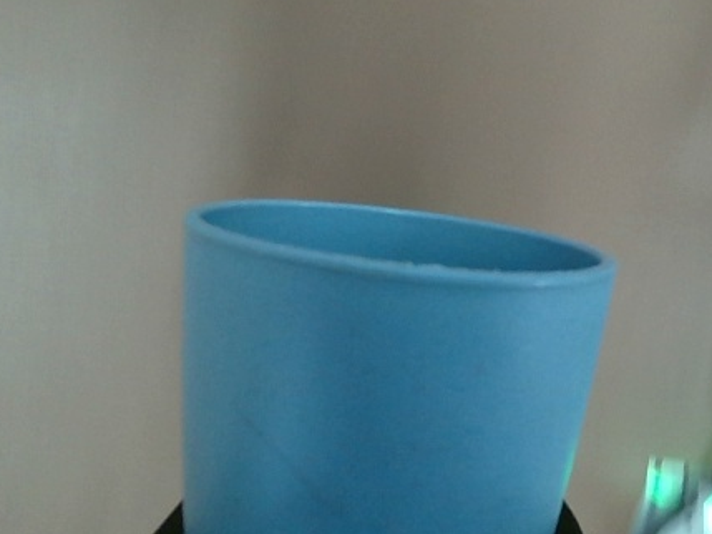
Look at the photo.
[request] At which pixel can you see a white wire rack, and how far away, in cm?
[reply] not found
[request] What's the distance to the cup at <387, 425> from the camera position (cm)?
[reply] 9.5
[request] What's the distance to the surface at <198, 256> from the camera position (cm)?
[reply] 10.2
